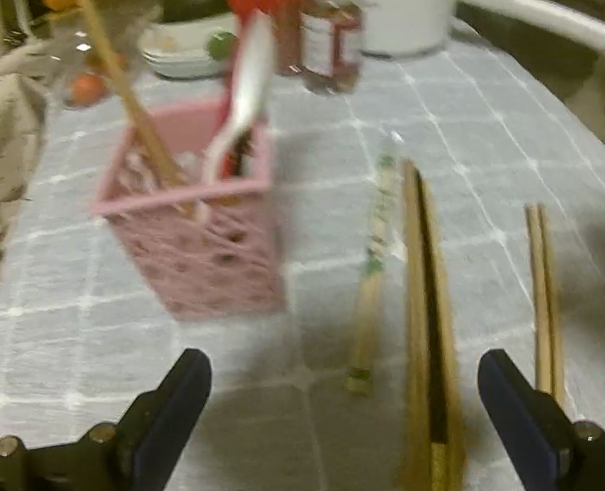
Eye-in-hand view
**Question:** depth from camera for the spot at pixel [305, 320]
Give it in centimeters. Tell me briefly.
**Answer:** Roughly 20.8 cm.

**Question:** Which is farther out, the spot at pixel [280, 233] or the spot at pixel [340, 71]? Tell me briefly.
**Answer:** Looks like the spot at pixel [340, 71].

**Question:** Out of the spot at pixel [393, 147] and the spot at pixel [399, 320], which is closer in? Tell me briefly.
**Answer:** Going with the spot at pixel [399, 320].

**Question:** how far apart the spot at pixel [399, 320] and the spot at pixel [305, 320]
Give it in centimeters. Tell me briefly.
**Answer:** Straight line: 5.3 cm.

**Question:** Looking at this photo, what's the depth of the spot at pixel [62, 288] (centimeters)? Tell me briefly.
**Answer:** About 23.0 cm.

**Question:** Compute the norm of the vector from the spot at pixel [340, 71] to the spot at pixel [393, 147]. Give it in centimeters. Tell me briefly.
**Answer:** 9.8 cm

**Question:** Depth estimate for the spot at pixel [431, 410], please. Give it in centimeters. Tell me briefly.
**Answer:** Depth: 16.5 cm.

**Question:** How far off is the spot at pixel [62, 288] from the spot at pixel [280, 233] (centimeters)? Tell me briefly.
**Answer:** Somewhere around 16.5 cm.

